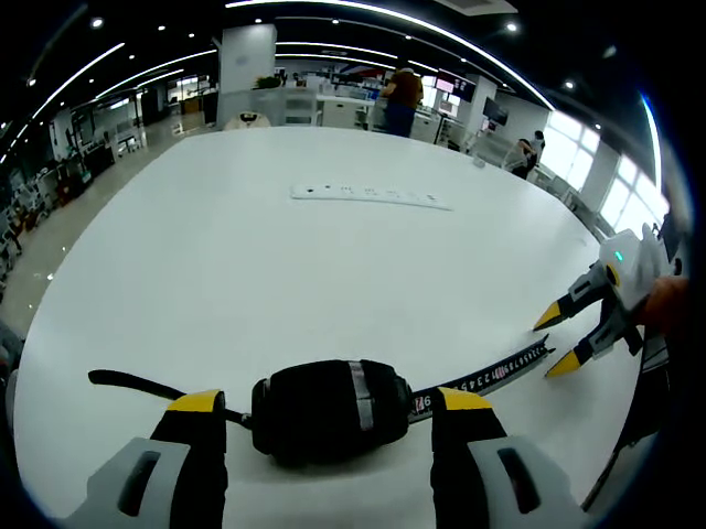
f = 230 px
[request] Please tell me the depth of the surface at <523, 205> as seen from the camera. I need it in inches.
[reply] Looks like 22.6 in.
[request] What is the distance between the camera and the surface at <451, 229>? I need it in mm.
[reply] 349 mm.
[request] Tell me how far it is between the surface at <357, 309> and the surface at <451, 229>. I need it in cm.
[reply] It's about 23.8 cm.
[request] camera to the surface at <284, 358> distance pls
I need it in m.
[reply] About 0.178 m.
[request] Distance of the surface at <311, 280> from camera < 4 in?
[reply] No
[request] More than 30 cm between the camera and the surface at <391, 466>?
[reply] No
